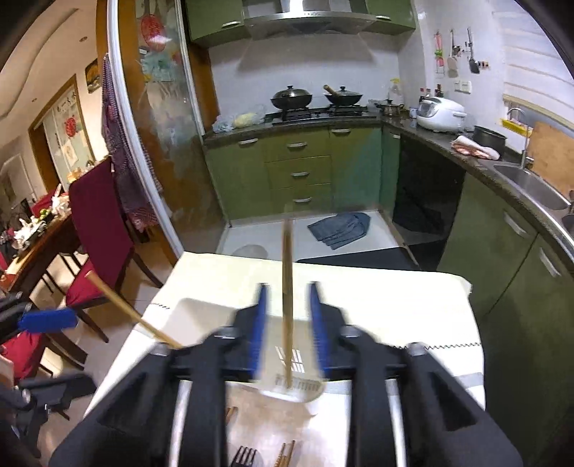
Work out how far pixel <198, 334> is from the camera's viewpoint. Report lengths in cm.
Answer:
Maybe 17.8 cm.
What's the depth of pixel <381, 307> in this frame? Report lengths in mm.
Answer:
Maybe 311 mm.
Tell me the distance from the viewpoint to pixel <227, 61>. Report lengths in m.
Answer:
Estimated at 1.431 m.
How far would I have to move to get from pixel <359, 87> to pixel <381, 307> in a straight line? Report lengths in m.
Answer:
Best guess: 1.960 m.
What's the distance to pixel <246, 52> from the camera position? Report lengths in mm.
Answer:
Roughly 1385 mm.
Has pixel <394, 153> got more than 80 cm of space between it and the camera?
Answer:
yes
